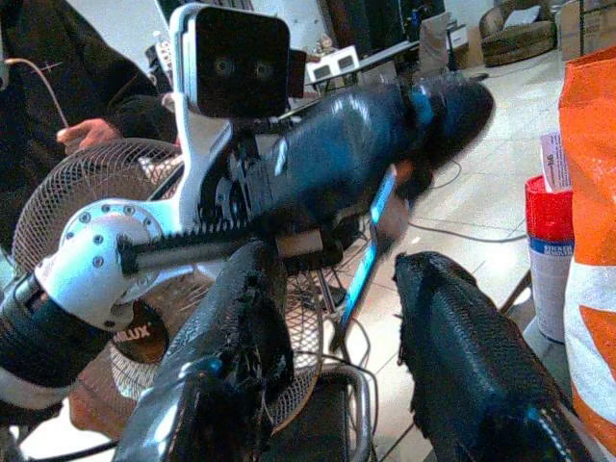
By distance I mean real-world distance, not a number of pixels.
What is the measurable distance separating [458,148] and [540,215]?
366 mm

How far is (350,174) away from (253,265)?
33 millimetres

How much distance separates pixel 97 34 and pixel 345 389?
93.4cm

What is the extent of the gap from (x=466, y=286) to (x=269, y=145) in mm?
87

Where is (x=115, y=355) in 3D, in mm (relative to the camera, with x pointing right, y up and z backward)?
(-266, -179, -533)

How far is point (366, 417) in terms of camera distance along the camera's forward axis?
64.3 centimetres

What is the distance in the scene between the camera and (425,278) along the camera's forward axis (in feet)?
0.275

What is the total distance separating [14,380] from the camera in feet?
0.669

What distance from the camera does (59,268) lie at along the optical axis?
7.86 inches

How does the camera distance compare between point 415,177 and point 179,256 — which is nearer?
point 415,177

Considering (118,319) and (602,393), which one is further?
(602,393)

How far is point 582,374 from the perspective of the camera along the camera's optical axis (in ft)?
0.959

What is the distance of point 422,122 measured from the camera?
0.252 ft

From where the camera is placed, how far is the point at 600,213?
0.237 metres

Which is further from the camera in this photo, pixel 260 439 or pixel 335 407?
pixel 335 407

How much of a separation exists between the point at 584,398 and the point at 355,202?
1.063ft

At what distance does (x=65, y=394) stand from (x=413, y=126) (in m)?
0.245

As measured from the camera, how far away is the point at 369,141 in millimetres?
78

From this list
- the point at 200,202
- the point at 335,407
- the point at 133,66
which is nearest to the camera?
the point at 200,202

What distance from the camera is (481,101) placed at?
3.10 inches

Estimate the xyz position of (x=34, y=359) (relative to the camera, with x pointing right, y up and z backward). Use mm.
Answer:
(-145, -71, -205)

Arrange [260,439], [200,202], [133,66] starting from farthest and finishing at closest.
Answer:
[133,66] > [200,202] > [260,439]

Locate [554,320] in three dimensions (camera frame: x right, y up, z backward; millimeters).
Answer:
(283, -107, -434)
